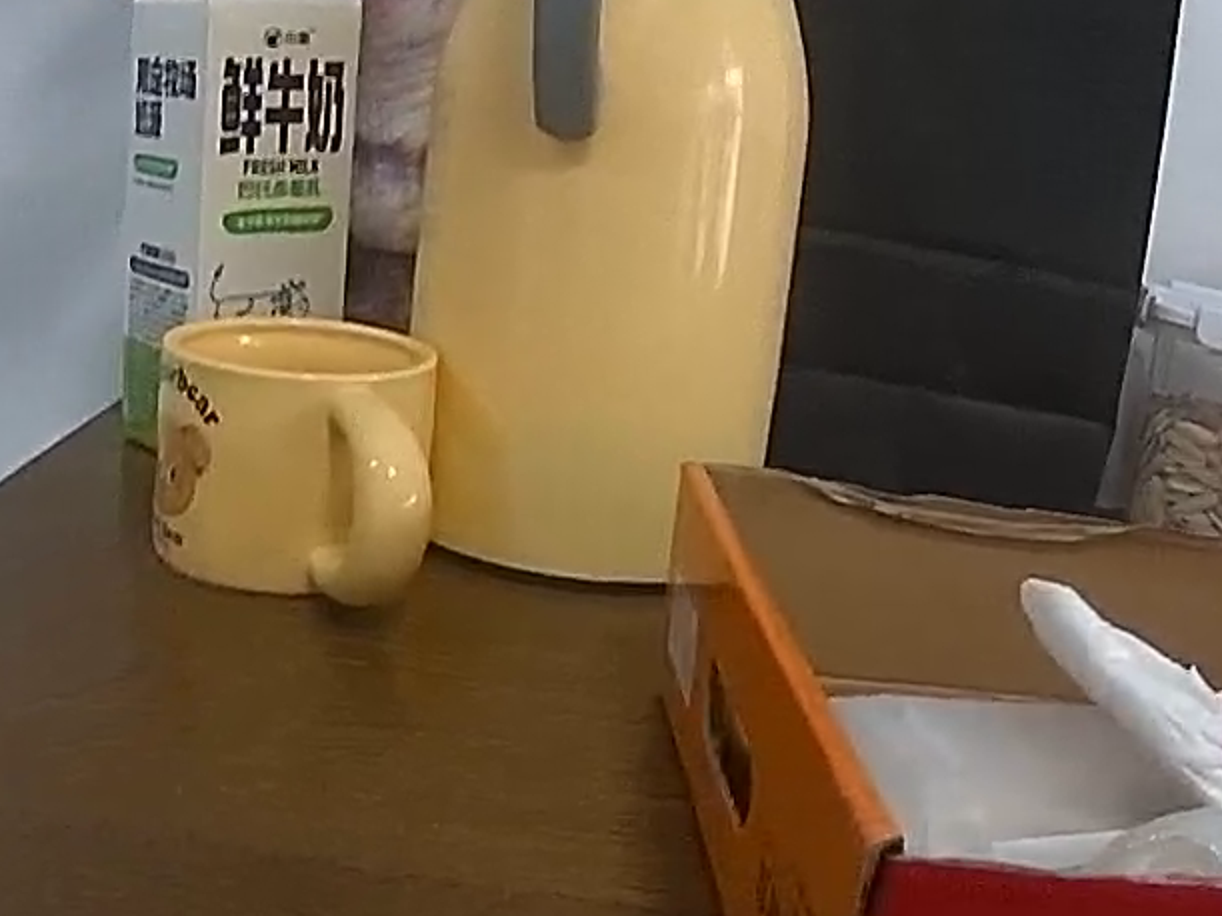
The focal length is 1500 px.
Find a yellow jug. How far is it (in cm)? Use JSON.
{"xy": [621, 85], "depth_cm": 46.5}
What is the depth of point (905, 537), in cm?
43.5
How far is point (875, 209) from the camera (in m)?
0.609
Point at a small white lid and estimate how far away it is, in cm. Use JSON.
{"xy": [1221, 321], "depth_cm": 57.2}
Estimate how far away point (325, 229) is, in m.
0.601
